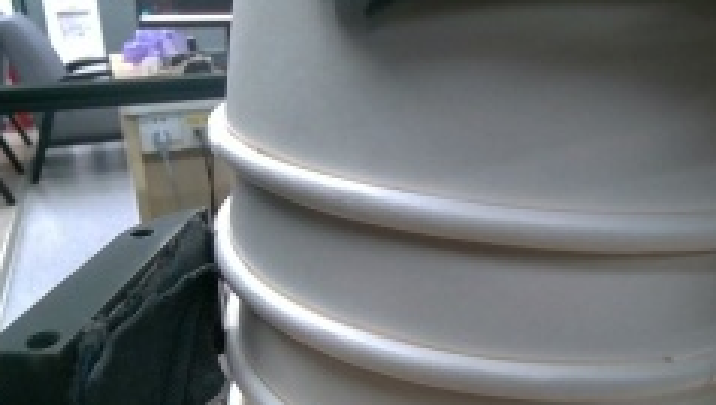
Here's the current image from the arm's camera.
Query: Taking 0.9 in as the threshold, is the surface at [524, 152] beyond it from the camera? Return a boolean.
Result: True
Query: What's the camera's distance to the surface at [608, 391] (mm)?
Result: Depth: 58 mm.
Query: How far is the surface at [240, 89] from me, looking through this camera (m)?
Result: Approximately 0.074 m.
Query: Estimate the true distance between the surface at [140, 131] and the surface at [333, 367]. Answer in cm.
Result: Around 149.4 cm, point to point.
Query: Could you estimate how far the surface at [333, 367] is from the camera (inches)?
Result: It's about 2.7 in away.
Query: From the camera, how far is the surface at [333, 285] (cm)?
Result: Approximately 6.6 cm.
